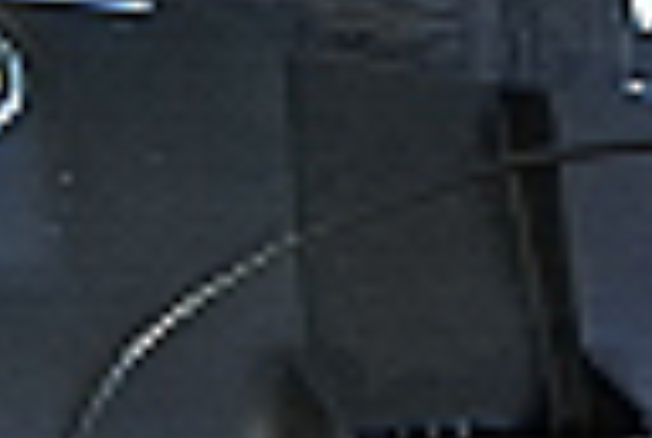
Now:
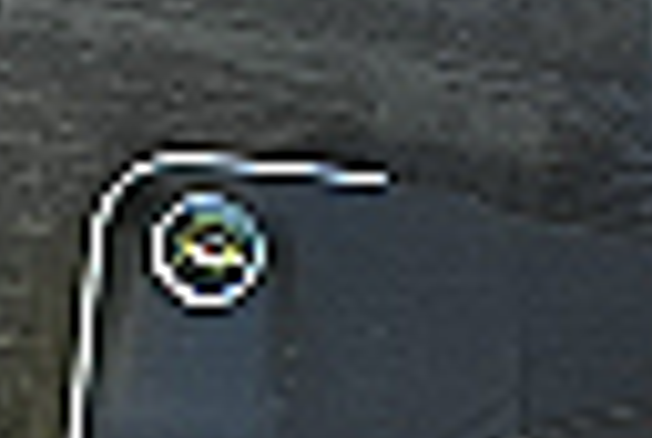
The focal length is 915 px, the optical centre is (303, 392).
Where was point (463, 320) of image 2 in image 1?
[237, 144]
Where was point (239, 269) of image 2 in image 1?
[0, 95]
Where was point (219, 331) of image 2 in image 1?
out of view
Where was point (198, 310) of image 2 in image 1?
out of view
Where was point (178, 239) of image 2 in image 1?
out of view
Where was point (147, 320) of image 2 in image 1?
out of view
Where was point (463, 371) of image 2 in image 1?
[239, 193]
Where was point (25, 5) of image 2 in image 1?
out of view
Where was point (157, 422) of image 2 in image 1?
out of view
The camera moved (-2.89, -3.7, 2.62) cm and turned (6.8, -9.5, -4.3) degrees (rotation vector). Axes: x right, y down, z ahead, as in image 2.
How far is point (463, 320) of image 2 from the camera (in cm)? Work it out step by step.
Same point in image 1: (237, 144)
Lens distortion: small
With the camera's turn undone = (237, 144) rotated by (-6.8, 9.5, 4.3) degrees = (403, 258)
Shift in y = 258 - 320 = -62 px
Pixels from centre = 258 - 392 = -134 px
Depth = (focal length * move down - pixels from centre * move ahead) / shift = (915 * (-3.7) - (-134) * 2.62) / (-62) = (-3385.5 - (-351.08)) / (-62) = -3034.42 / (-62) = 48.9 cm
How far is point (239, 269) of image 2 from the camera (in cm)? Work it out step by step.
Same point in image 1: (0, 95)
Lens distortion: small
With the camera's turn undone = (0, 95) rotated by (-6.8, 9.5, 4.3) degrees = (185, 205)
Shift in y = 205 - 269 = -64 px
Pixels from centre = 205 - 392 = -187 px
Depth = (focal length * move down - pixels from centre * move ahead) / shift = (915 * (-3.7) - (-187) * 2.62) / (-64) = (-3385.5 - (-489.94)) / (-64) = -2895.56 / (-64) = 45.2 cm
